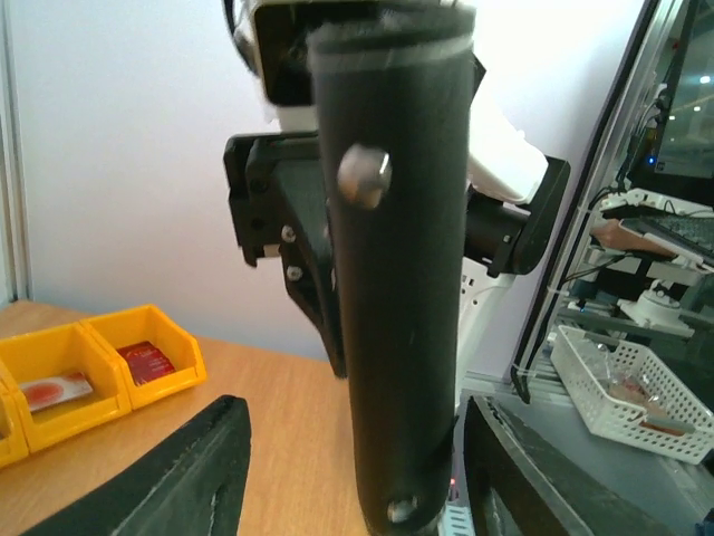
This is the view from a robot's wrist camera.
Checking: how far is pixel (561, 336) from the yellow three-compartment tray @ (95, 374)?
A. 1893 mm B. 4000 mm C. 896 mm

C.

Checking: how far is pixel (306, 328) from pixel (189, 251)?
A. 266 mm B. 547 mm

A.

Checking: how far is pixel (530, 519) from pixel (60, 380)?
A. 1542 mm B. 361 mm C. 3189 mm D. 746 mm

D.

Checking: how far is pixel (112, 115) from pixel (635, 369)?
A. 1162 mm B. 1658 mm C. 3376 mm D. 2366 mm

A.

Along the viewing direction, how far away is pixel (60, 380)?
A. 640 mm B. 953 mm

A.

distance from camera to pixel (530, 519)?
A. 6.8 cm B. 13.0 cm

A.

